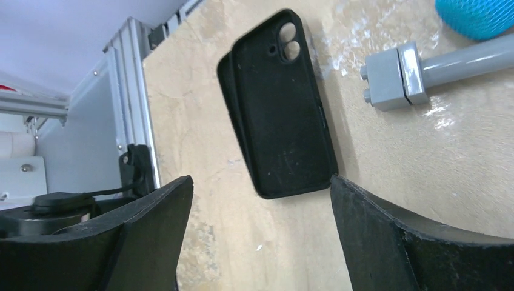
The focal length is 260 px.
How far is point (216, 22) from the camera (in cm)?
30.0
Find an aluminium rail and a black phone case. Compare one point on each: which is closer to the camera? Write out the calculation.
Aluminium rail: pixel (129, 79), depth ≈ 40.9 cm
Black phone case: pixel (283, 109), depth ≈ 23.2 cm
Comparison: 23.2 < 40.9
Closer: black phone case
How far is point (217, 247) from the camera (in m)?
0.288
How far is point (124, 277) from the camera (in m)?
0.076
